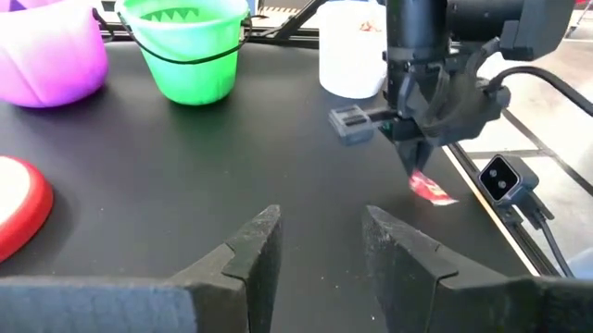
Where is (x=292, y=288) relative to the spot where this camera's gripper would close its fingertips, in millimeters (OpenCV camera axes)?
(-16, 89, 162)

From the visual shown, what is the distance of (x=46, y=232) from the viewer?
0.29 meters

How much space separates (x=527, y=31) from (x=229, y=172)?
309mm

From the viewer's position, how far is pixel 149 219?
12.28 inches

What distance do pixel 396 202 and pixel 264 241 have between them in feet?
1.01

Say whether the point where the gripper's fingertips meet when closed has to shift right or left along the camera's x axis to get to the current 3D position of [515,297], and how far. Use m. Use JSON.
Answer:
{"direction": "right", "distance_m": 0.021}

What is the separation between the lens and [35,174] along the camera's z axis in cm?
31.1

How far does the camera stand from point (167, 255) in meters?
0.28

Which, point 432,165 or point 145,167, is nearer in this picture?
point 145,167

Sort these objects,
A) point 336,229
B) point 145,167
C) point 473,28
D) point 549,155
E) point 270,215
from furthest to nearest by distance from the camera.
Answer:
point 549,155
point 145,167
point 336,229
point 473,28
point 270,215

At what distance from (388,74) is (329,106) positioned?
19.5cm

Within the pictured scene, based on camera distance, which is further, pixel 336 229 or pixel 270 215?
pixel 336 229

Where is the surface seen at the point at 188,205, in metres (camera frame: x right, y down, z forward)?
(-0.120, 0.040, 0.328)

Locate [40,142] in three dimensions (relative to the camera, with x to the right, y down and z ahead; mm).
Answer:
(-330, -33, 379)

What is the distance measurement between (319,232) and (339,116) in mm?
124

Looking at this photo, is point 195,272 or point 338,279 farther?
point 338,279

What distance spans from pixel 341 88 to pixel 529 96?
2712 mm

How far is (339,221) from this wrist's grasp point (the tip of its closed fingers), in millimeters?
226

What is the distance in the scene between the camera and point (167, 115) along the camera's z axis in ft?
1.45

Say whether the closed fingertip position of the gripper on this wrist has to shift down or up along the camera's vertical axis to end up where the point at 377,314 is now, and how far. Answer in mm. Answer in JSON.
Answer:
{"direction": "down", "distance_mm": 109}

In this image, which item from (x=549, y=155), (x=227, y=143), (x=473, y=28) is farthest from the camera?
(x=549, y=155)

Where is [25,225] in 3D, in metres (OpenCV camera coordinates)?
(-0.256, 0.053, 0.278)

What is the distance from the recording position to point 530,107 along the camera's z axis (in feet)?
7.58

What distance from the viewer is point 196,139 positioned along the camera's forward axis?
0.41 m

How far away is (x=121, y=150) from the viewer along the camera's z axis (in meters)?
0.38

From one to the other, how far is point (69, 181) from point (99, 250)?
11.0cm

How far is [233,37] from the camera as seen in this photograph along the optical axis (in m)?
0.40
